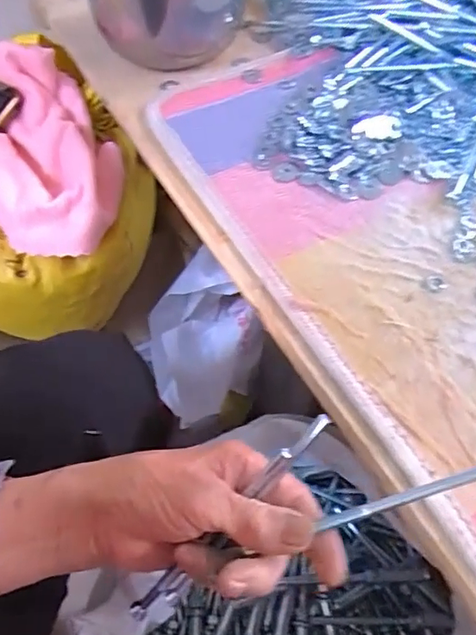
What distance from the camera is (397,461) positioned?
309 millimetres

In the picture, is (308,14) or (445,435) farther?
(308,14)

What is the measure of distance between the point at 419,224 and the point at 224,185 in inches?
6.24

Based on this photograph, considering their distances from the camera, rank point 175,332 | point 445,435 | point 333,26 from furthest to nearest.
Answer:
point 175,332 → point 333,26 → point 445,435

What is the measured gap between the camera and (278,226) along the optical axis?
39.9 centimetres

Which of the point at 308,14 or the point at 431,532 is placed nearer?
the point at 431,532

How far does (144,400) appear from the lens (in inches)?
15.65

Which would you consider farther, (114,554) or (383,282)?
(383,282)

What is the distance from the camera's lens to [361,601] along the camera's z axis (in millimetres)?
488

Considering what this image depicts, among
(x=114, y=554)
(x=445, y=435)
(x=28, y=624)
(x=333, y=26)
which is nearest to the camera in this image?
(x=114, y=554)

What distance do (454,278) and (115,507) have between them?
27.7 cm

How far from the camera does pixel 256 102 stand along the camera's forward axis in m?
0.492

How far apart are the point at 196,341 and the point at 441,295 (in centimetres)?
35.2

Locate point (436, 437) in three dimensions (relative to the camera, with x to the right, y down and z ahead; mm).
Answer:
(118, 71, 316)

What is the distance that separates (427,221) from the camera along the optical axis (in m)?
0.411

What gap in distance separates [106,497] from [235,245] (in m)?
0.198

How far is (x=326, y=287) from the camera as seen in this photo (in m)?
0.370

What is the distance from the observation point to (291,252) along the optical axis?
0.385 meters

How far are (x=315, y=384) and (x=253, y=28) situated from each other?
419 millimetres

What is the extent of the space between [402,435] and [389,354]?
0.182ft

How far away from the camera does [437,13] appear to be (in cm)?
50.0

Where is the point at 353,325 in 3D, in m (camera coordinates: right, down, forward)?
(0.078, 0.005, 0.355)

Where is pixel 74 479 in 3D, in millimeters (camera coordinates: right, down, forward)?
(-92, 90, 290)
